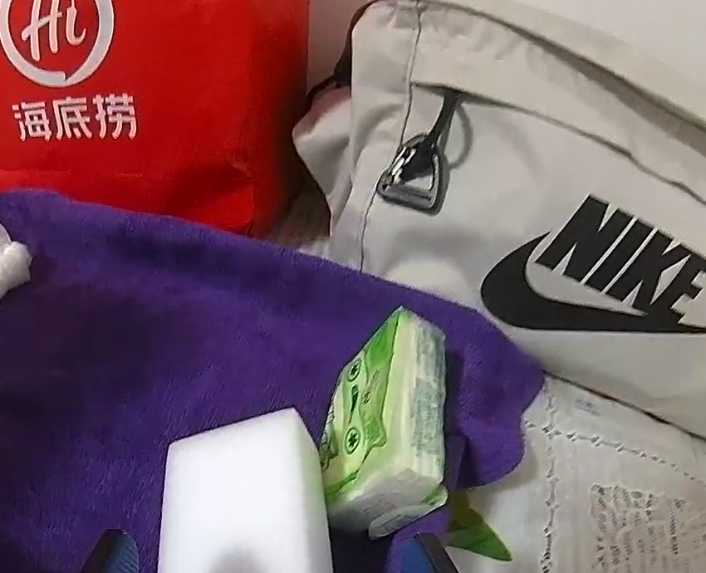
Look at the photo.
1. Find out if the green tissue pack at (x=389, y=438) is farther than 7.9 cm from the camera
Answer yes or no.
Yes
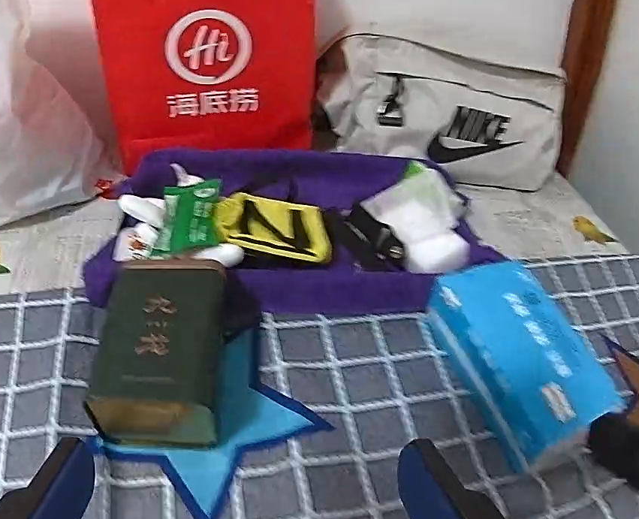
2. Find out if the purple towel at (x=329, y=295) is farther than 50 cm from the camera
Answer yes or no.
No
